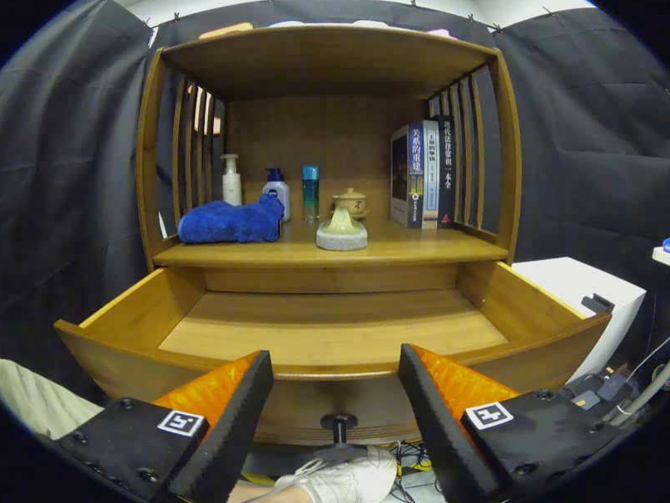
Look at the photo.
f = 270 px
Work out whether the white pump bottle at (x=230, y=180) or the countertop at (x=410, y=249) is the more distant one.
white pump bottle
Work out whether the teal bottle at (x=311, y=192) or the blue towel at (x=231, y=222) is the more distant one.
teal bottle
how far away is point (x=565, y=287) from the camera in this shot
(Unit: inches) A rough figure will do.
21
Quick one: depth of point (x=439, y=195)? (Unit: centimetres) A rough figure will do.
52
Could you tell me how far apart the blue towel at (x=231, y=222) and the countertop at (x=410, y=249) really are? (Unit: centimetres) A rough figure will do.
27
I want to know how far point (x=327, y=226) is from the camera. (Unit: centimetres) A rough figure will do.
40
